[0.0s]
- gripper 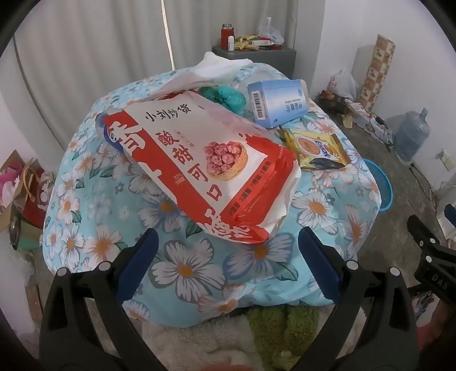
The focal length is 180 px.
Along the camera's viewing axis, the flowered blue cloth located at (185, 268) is 15.1 centimetres out.
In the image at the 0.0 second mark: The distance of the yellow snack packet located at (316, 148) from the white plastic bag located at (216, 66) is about 21.4 centimetres.
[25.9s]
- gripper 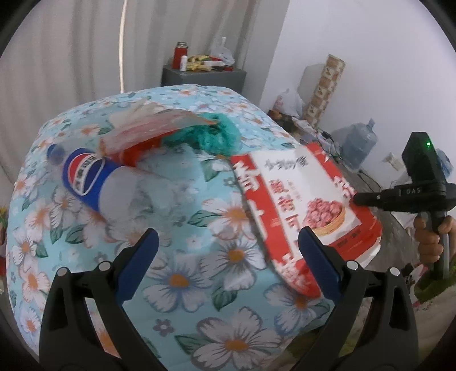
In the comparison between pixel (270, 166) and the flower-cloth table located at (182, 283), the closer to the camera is the flower-cloth table located at (182, 283).
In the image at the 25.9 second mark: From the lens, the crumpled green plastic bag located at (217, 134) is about 23.9 centimetres away.
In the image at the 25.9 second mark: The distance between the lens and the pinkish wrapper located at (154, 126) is 18.7 centimetres.
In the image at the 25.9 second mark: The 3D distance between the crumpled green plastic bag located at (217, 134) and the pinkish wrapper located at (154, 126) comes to 8.9 centimetres.
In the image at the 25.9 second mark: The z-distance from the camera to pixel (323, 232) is 19.3 centimetres.
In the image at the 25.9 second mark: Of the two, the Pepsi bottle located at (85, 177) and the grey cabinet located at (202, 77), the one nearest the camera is the Pepsi bottle.
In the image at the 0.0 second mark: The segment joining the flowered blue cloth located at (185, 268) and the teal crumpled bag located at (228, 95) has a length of 24.2 centimetres.
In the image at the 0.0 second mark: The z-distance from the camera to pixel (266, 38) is 94.6 centimetres.
